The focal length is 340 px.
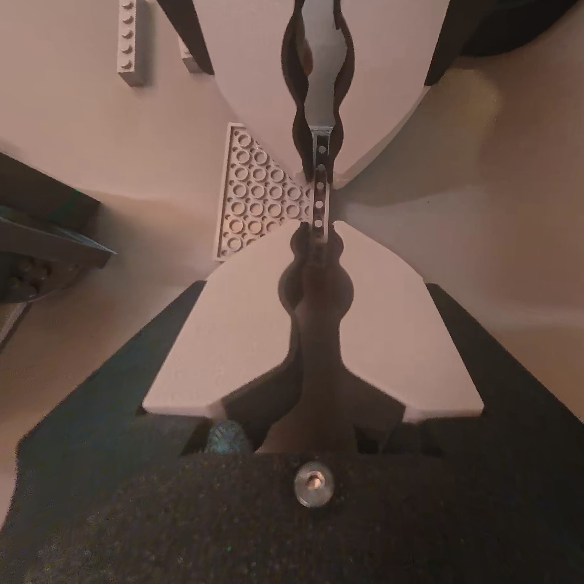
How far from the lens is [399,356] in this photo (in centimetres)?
7.4

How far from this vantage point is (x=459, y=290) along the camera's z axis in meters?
0.141

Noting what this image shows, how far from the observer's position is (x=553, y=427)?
0.061 metres

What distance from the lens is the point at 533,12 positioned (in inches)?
5.09

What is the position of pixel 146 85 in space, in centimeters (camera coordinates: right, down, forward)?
(-7.0, -10.2, 16.0)

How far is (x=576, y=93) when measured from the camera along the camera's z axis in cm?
14.0

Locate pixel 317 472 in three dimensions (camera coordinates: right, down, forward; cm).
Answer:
(0.4, 2.6, 5.5)

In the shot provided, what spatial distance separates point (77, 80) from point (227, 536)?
0.202 metres

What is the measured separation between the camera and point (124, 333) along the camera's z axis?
154 mm

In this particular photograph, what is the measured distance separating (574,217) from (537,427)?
127 millimetres

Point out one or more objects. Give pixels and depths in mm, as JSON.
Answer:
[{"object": "narrow grey brick", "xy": [319, 192], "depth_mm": 145}, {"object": "loose long grey brick", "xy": [131, 35], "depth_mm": 151}, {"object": "pale table", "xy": [528, 240], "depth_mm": 139}, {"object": "dark grey brick model", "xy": [4, 262], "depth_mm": 142}, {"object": "light grey wedge plate", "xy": [253, 196], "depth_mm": 148}]

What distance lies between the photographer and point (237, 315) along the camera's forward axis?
0.086 metres

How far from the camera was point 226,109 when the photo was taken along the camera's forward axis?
6.13 inches

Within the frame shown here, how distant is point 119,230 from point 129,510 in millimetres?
132

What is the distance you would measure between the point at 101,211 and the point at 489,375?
0.165 meters
